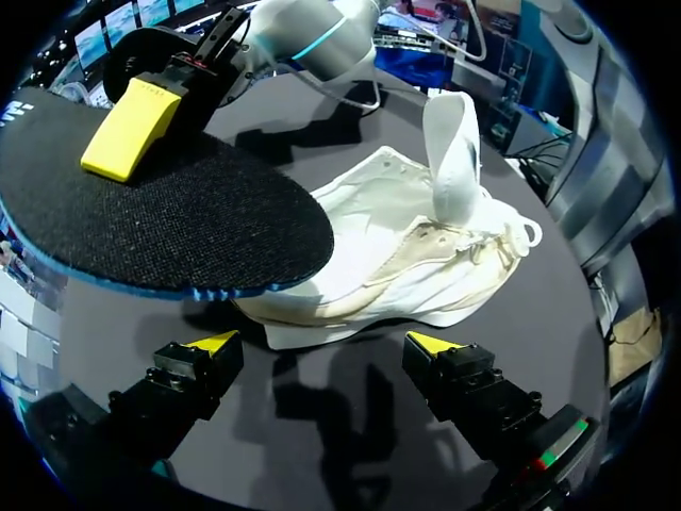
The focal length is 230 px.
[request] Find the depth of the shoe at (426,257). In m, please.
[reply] ~0.113 metres.
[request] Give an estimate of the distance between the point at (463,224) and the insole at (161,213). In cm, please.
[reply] ~13.8 centimetres.
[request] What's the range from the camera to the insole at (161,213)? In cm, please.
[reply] ~5.0 centimetres.
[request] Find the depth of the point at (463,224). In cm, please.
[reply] ~11.2 centimetres.
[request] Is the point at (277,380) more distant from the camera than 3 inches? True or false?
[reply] True.
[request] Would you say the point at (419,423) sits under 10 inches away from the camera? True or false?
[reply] True.
